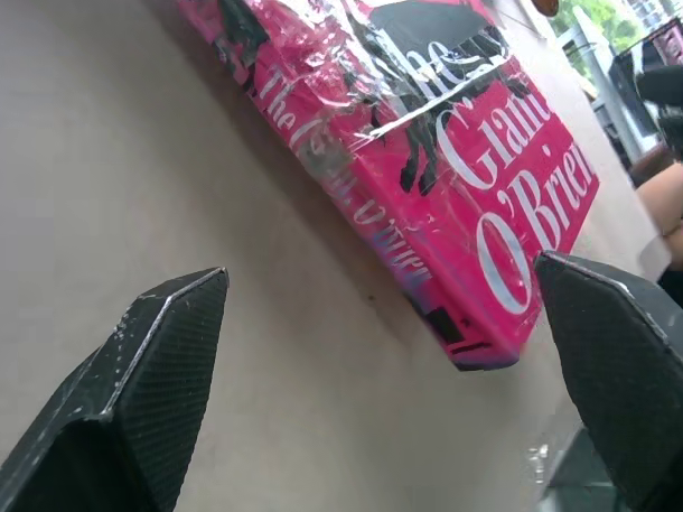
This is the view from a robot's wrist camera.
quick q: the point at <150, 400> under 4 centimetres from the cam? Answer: no
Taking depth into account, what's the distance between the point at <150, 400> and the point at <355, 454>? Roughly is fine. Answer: approx. 10 centimetres
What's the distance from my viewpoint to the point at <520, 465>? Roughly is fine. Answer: approx. 21 centimetres
